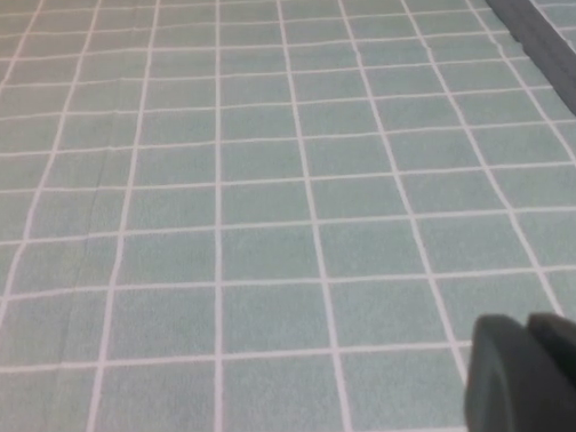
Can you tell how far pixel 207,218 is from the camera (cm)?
35.1 centimeters
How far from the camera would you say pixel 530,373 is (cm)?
8.4 centimeters
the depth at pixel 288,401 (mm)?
264 millimeters
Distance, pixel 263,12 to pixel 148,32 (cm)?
9.2 centimeters
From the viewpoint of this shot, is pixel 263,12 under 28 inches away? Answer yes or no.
yes
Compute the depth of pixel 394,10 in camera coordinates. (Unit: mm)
541 millimeters
